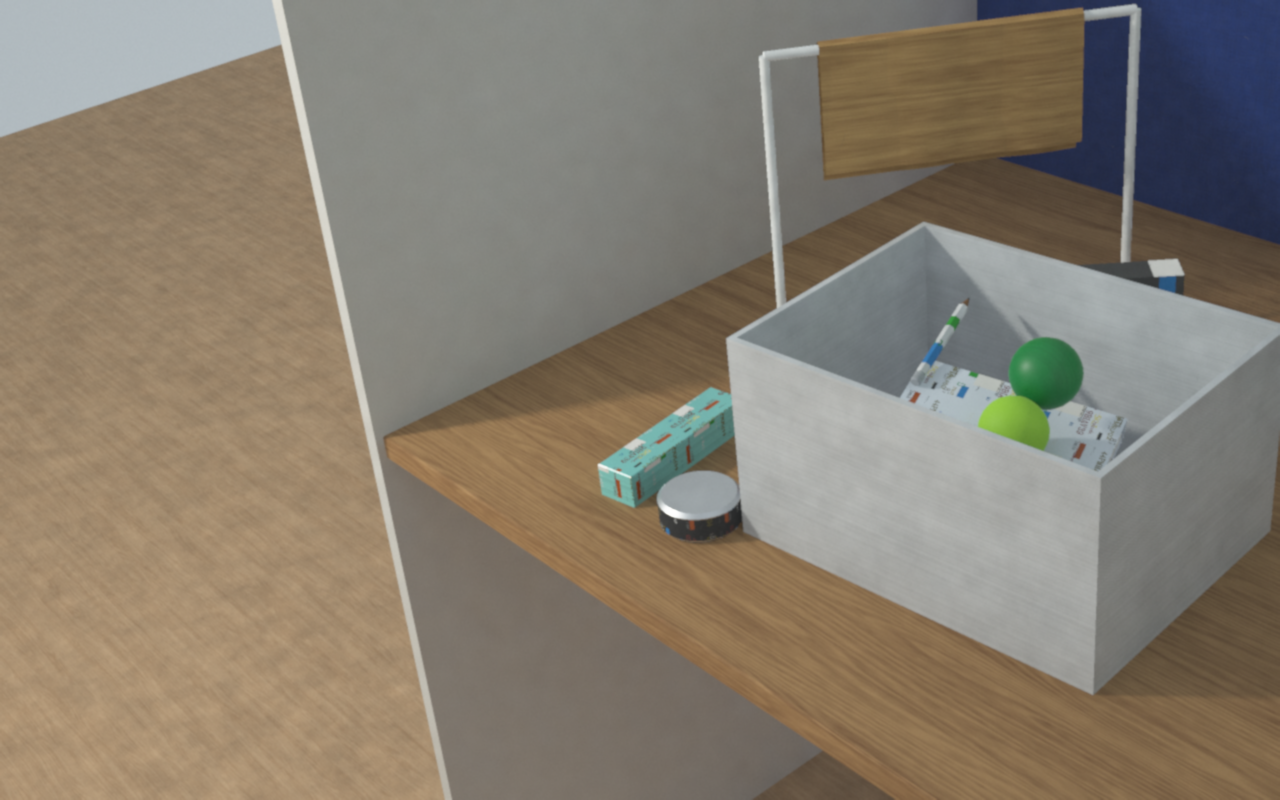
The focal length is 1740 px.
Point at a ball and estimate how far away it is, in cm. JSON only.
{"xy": [1046, 372], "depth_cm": 155.6}
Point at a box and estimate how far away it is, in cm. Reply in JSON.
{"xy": [668, 448], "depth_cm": 181.1}
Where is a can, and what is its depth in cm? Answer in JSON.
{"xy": [700, 506], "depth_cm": 171.8}
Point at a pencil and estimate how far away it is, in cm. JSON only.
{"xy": [939, 343], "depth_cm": 169.0}
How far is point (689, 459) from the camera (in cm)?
183.9
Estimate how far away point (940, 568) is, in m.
1.545
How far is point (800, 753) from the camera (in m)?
2.699
